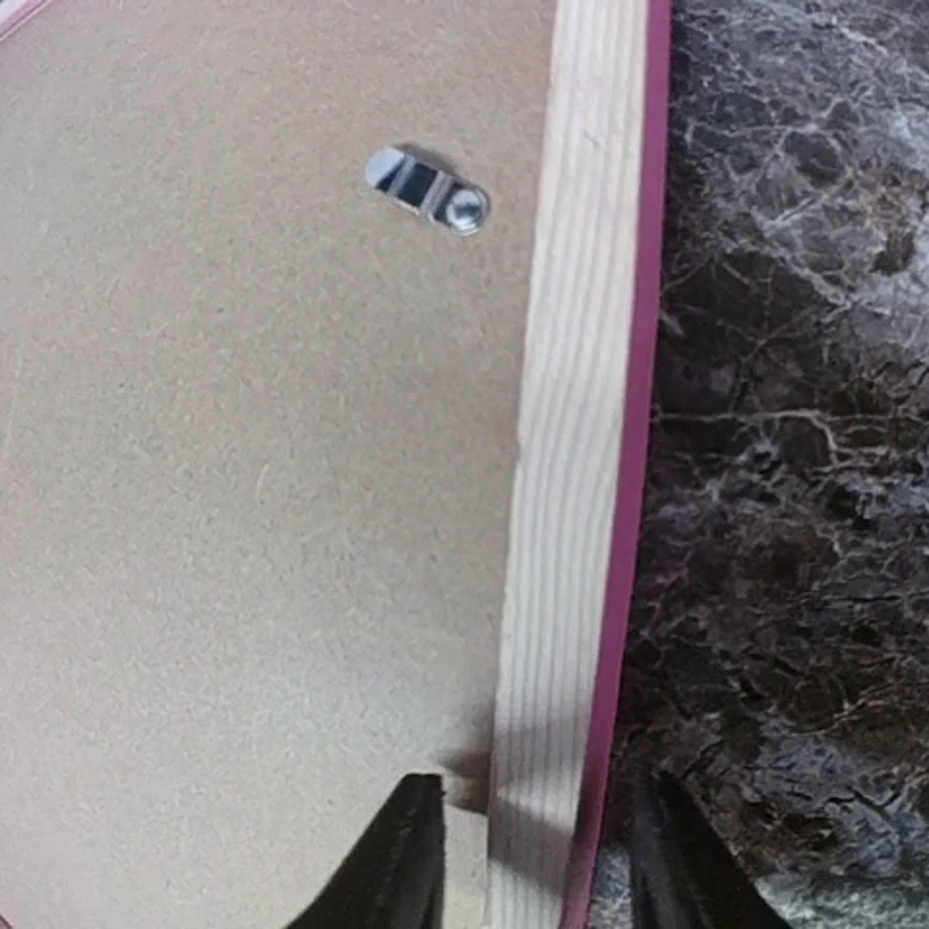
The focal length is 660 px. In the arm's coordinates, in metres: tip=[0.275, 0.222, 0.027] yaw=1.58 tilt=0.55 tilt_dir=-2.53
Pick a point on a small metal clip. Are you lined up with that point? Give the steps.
Small metal clip: at (430, 192)
Spot straight below the gripper: (538, 802)
Offset right in the picture ≈ -0.022 m
Offset up in the picture ≈ 0.099 m
Picture right, in the arm's axes = (cos(yaw), sin(yaw)) = (cos(1.58), sin(1.58)) = (-0.009, 1.000)
Picture up, in the arm's axes = (-sin(yaw), cos(yaw)) = (-1.000, -0.009)
Move = offset right · picture right + offset up · picture up = -0.022 · (-0.009, 1.000) + 0.099 · (-1.000, -0.009) = (-0.099, -0.023) m
Goal = tip + move = (0.275, 0.222) + (-0.099, -0.023) = (0.176, 0.199) m
Length of the move = √((-0.099)² + (-0.023)²) = 0.102 m
Lined up (within 0.02 m)? 0.102 ≥ 0.02, so no
